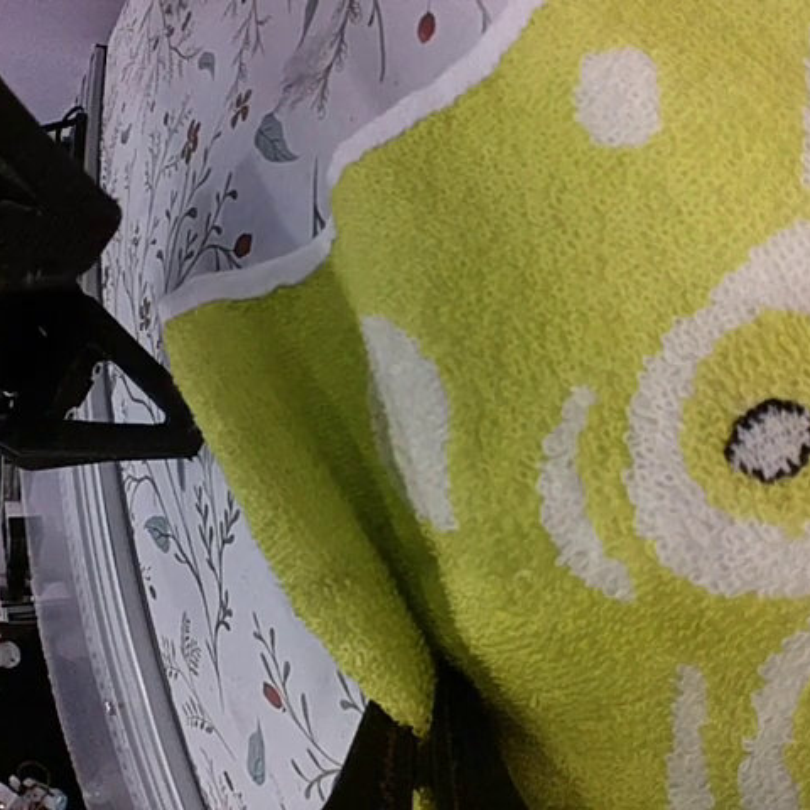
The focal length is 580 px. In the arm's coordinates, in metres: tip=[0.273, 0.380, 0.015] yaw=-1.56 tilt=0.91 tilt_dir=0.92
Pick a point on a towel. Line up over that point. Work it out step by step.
Towel: at (588, 434)
Spot straight below the gripper: (423, 694)
Error right in the picture ≈ 0.035 m
Error up in the picture ≈ 0.046 m
Picture right, in the arm's axes = (cos(yaw), sin(yaw)) = (cos(-1.56), sin(-1.56)) = (0.011, -1.000)
Picture up, in the arm's axes = (-sin(yaw), cos(yaw)) = (1.000, 0.011)
Move = error right * picture right + error up * picture up = 0.035 * (0.011, -1.000) + 0.046 * (1.000, 0.011) = (0.046, -0.034) m
Goal = tip + move = (0.273, 0.380) + (0.046, -0.034) = (0.319, 0.346) m
Length of the move = sqrt(0.046^2 + (-0.034)^2) = 0.057 m
Lined up before moving (within 0.02 m)? 0.057 >= 0.02, so no
